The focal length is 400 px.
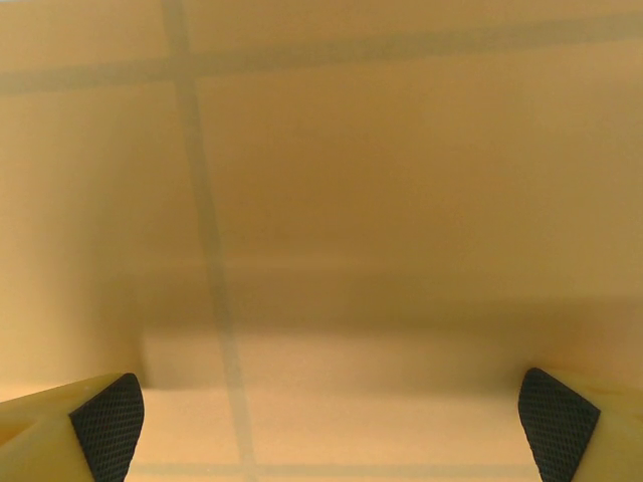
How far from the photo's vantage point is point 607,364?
0.091 metres

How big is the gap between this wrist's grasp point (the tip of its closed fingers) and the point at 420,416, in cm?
2.5

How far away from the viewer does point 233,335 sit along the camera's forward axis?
0.095 metres

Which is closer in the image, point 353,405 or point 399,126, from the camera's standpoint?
point 399,126

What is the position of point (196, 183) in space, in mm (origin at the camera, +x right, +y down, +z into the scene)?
(-26, -13, 84)

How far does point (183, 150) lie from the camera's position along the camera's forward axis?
8.2cm

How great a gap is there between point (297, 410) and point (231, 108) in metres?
0.073

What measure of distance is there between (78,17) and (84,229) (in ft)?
0.141

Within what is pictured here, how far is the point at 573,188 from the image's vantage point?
7.9 cm

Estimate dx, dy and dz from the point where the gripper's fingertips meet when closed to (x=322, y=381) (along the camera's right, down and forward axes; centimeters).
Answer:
(-0.2, -0.1, 0.4)

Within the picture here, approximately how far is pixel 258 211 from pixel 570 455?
0.078 m

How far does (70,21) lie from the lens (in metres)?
0.076

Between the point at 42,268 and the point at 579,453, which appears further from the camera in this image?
the point at 42,268

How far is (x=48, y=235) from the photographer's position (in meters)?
0.090

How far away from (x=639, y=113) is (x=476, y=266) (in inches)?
1.61

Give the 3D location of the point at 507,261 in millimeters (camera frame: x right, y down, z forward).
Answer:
(40, 3, 85)

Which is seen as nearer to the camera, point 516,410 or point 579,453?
point 579,453

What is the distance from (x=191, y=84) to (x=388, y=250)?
0.052m

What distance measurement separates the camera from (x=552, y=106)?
0.074m

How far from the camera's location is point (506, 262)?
8.5cm

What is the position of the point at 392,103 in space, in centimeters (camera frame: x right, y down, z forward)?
(1.4, -2.7, 7.6)

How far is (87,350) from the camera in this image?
3.91 inches

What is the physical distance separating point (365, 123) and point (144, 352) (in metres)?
0.076

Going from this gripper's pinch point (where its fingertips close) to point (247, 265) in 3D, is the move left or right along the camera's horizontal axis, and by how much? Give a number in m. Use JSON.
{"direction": "left", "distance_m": 0.019}

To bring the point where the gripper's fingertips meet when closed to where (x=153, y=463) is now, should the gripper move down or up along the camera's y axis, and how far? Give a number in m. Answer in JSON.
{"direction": "down", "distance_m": 0.027}
